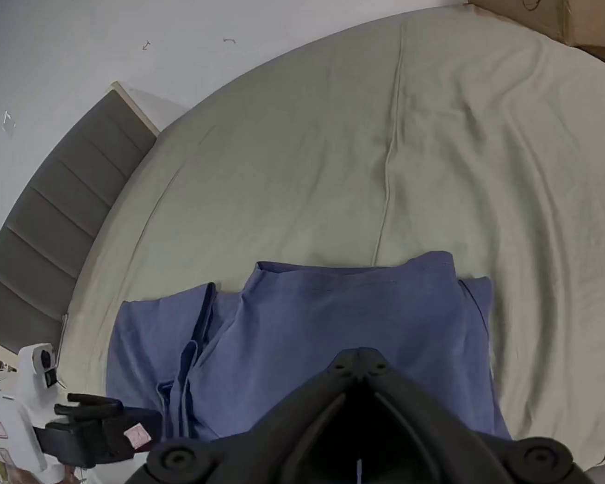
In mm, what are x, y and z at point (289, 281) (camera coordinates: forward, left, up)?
(199, 10, -30)

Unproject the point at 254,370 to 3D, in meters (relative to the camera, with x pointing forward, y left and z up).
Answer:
(0.175, 0.037, -0.091)

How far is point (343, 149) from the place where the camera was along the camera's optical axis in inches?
11.90

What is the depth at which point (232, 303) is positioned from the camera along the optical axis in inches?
9.57

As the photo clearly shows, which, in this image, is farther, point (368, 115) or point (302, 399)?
point (368, 115)

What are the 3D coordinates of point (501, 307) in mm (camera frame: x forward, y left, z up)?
(133, -127, -44)

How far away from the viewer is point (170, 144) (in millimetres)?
811

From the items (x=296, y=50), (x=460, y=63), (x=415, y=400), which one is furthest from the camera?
(x=296, y=50)

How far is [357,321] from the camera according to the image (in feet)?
0.51

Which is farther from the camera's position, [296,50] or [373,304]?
[296,50]

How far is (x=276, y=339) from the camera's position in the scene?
178mm

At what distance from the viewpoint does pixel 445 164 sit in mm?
216

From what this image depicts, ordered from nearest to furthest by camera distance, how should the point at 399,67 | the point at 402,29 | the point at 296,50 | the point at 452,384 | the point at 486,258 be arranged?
the point at 452,384
the point at 486,258
the point at 399,67
the point at 402,29
the point at 296,50

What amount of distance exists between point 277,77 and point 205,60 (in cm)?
52.2

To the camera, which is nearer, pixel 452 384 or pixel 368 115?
pixel 452 384

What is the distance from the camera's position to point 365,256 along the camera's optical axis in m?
0.21

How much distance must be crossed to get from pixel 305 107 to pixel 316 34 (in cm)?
65.9

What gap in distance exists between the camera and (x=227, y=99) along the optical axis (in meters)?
0.76

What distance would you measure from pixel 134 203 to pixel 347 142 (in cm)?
63.4

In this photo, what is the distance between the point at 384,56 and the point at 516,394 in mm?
582

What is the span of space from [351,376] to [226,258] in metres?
0.24

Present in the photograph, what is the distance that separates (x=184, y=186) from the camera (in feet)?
1.62

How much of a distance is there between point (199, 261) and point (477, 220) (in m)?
0.31
